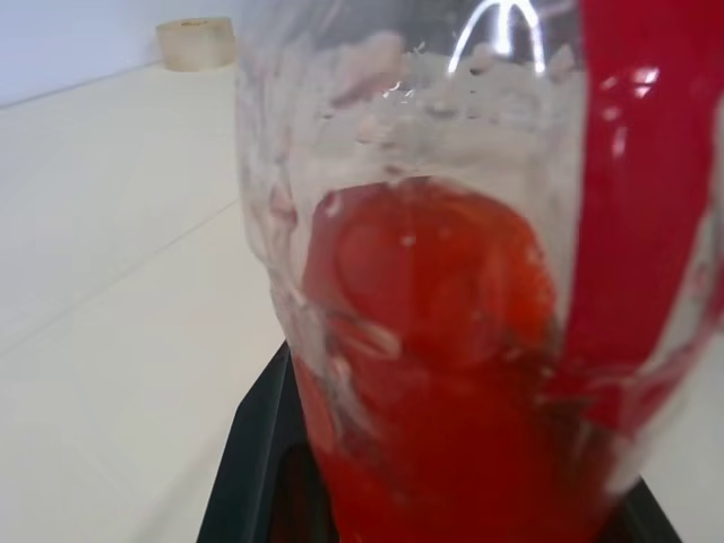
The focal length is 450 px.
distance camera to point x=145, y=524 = 0.14 m
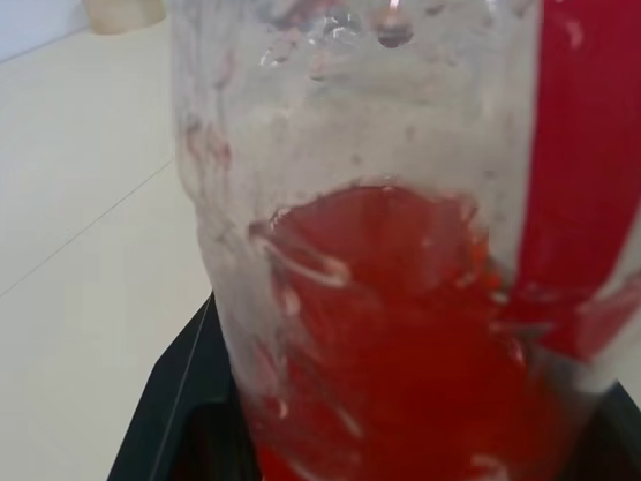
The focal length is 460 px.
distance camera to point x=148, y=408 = 0.06 m
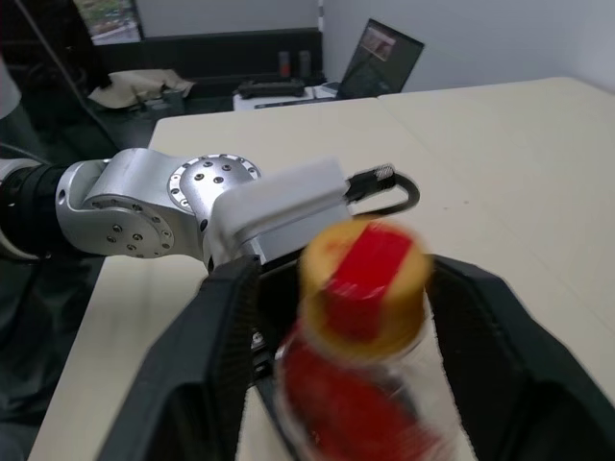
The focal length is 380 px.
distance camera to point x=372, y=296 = 0.08 m
